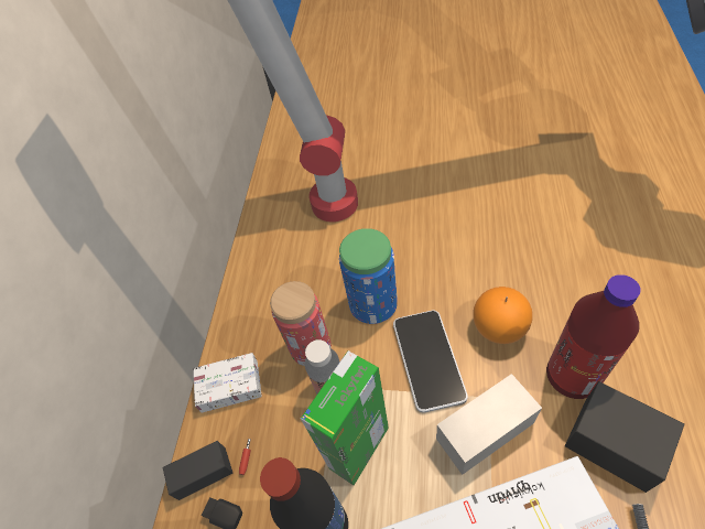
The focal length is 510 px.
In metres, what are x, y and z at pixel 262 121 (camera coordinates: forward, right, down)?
(1.756, -0.310, -0.492)

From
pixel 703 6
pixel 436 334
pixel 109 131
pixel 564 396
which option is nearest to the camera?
pixel 703 6

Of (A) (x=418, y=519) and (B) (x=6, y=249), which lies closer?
(A) (x=418, y=519)

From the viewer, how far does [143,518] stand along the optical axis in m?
1.023

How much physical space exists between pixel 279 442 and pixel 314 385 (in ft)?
0.293

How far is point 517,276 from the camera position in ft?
2.522

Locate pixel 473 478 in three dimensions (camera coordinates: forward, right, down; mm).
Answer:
(609, 144, 256)

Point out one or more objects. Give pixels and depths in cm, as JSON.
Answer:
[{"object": "box", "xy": [626, 436], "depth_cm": 56.2}, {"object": "bottle", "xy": [320, 363], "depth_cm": 60.7}, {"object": "block", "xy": [487, 423], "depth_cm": 59.1}, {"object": "phone", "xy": [430, 362], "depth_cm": 69.4}]

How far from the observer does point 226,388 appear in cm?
68.5

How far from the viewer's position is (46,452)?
75.9cm

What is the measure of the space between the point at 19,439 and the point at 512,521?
2.149 ft

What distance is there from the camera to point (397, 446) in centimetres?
64.1

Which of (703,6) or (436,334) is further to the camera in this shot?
(436,334)

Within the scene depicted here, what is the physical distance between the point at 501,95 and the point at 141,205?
29.57 inches

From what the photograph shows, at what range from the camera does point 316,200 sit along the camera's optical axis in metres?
0.860

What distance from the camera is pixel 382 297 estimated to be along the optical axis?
2.267 ft

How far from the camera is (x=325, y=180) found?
2.666ft

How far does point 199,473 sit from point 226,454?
0.044 m
